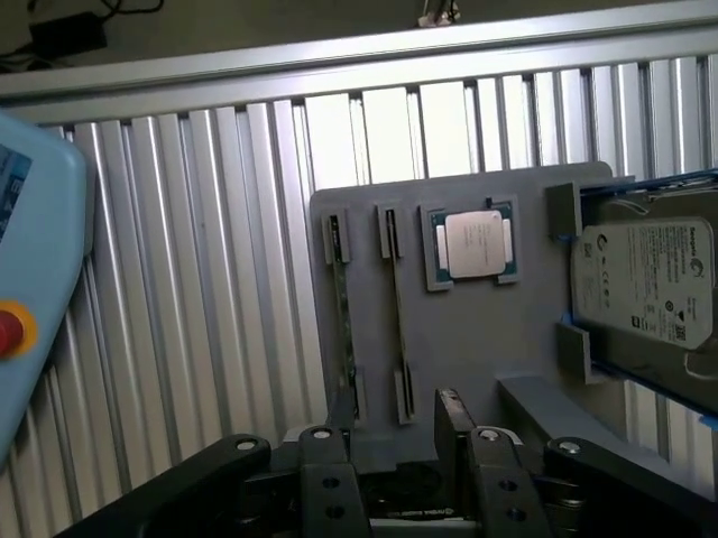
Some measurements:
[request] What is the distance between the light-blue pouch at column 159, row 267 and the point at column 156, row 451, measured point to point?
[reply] This image doesn't seem to have a light-blue pouch in it.
[request] How far does the camera sit from the gray tray at column 471, row 349?
[reply] I'd say 307 mm.
[request] Give a pixel on any ram, and its distance along the optical axis in millimeters.
[reply] column 347, row 335, 305 mm
[request] Tell me the distance between the camera and the hard drive.
[reply] Depth: 221 mm.
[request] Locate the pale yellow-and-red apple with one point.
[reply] I can't see the pale yellow-and-red apple here.
[request] At which pixel can you see the processor, and how far away, in millimeters?
[reply] column 472, row 243, 288 mm
